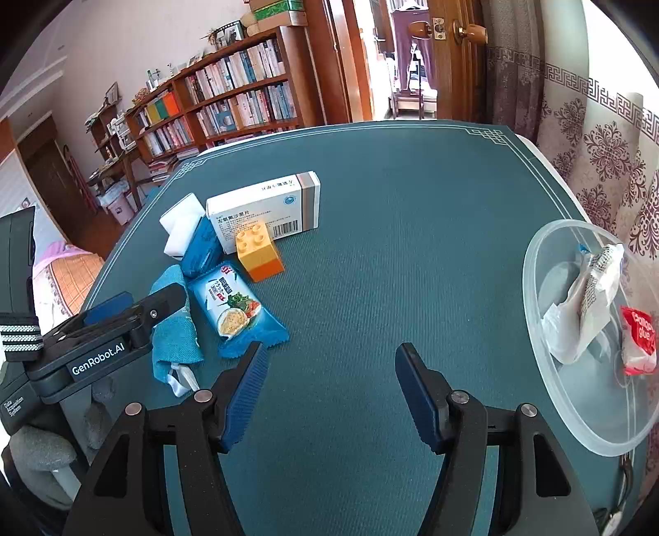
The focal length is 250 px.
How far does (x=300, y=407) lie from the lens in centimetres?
16.1

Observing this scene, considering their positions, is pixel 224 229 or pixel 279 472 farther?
pixel 224 229

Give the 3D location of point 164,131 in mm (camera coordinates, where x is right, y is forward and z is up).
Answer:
(-1274, 1389, 1137)

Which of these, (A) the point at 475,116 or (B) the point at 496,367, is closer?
(B) the point at 496,367

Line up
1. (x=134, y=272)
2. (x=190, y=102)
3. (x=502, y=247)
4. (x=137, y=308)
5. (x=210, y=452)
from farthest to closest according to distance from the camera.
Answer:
(x=190, y=102) → (x=134, y=272) → (x=502, y=247) → (x=137, y=308) → (x=210, y=452)

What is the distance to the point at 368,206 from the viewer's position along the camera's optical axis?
275 millimetres

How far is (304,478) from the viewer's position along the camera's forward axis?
12.9 centimetres

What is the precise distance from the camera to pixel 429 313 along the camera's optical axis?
0.608 ft

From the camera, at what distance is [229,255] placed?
10.68 inches

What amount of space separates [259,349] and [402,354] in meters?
0.064

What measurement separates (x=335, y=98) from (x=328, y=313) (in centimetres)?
134.4

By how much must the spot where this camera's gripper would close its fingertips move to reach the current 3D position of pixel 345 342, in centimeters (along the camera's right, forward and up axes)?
(1.0, 5.6, -1.0)

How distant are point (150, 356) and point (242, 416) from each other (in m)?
0.203

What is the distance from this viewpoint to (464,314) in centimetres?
17.8

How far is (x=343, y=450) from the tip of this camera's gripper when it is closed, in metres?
0.076

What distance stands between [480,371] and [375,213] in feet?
0.615

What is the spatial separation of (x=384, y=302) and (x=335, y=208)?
0.135 m

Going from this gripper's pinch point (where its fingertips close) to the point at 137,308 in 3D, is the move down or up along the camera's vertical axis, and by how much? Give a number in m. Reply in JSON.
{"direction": "up", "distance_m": 0.019}

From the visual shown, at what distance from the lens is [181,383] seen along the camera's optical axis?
172 mm

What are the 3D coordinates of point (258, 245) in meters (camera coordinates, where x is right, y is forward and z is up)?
(-0.062, 0.212, 0.030)

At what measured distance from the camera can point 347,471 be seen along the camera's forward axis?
12.9 cm

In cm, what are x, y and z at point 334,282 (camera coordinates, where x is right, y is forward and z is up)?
(0.3, 22.1, -0.2)

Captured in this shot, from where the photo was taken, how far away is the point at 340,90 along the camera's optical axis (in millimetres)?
1062

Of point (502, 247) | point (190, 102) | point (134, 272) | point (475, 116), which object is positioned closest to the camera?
point (502, 247)

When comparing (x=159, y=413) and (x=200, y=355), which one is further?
(x=200, y=355)

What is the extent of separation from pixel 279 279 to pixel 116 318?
0.493 feet

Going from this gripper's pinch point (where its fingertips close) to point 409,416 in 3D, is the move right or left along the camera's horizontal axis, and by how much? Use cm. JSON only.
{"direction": "right", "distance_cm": 5.1}
